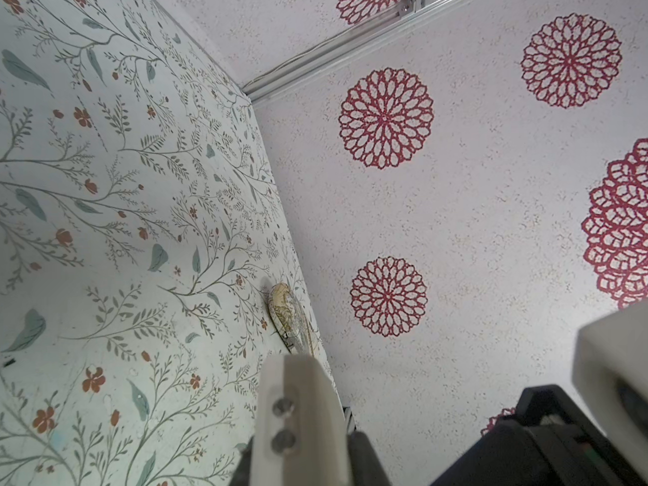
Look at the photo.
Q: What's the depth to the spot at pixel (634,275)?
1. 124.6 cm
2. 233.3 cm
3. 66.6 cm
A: 3. 66.6 cm
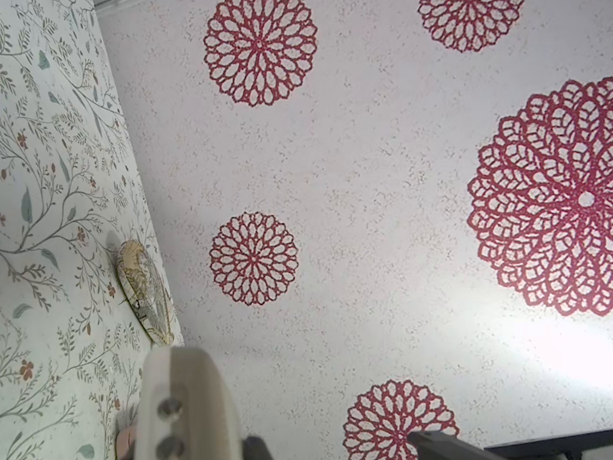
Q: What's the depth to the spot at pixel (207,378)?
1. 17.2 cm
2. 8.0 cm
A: 2. 8.0 cm
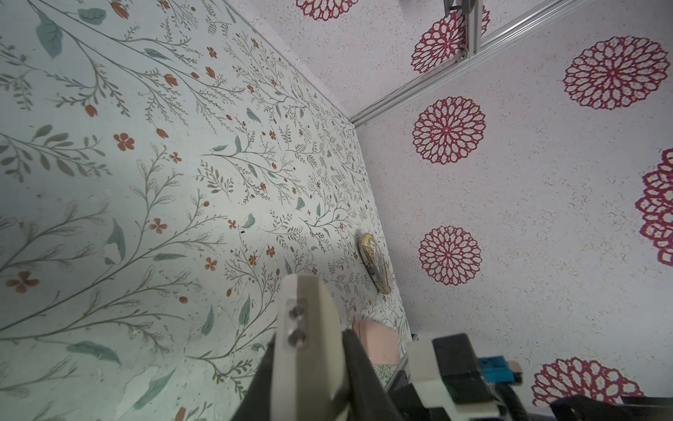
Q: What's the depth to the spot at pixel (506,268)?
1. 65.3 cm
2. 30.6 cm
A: 1. 65.3 cm
